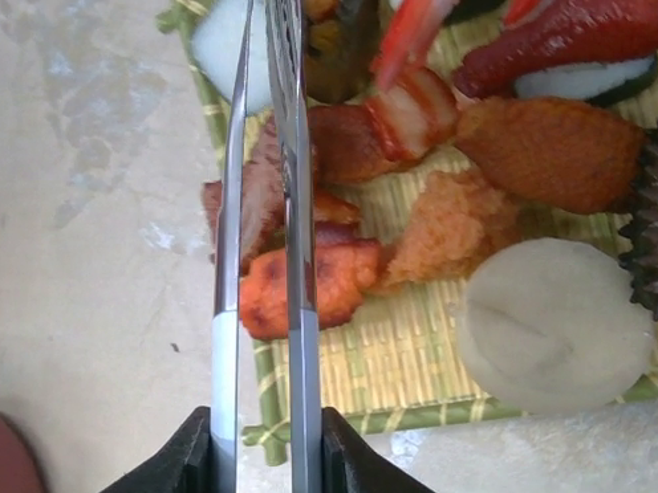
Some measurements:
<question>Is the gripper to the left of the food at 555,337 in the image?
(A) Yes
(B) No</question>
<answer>A</answer>
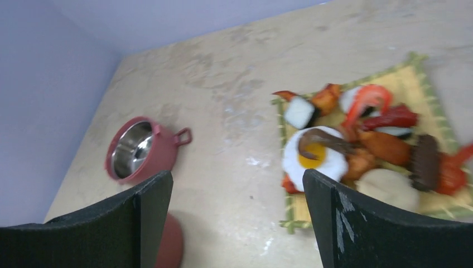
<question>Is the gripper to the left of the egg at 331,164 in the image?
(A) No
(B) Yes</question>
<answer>B</answer>
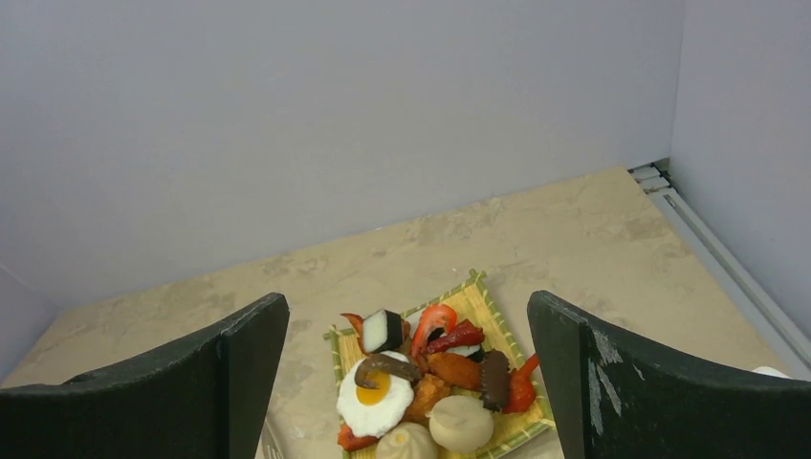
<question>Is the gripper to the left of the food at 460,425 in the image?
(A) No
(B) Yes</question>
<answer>B</answer>
